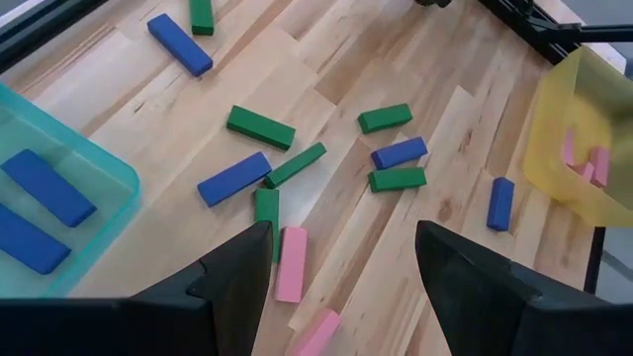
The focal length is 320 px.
- If this image were rotated 180 degrees, which side of the green block at 262,129 would the gripper be on, left or right?
- left
- Starting at the middle of the photo, does the path to the teal tray at 104,178 head away from or towards the right border?
- away from
- If the robot must leave behind whichever item appears nearer the bottom of the photo, which of the green block at 262,129 or the blue block at 165,30 does it take?
- the blue block
- Would moving the gripper right in the camera's view bring it closer to the blue block at 165,30?
- no
- If detections are sorted by top-left-origin y in descending order, which comes first, the green block at 262,129 or the blue block at 165,30?
- the green block
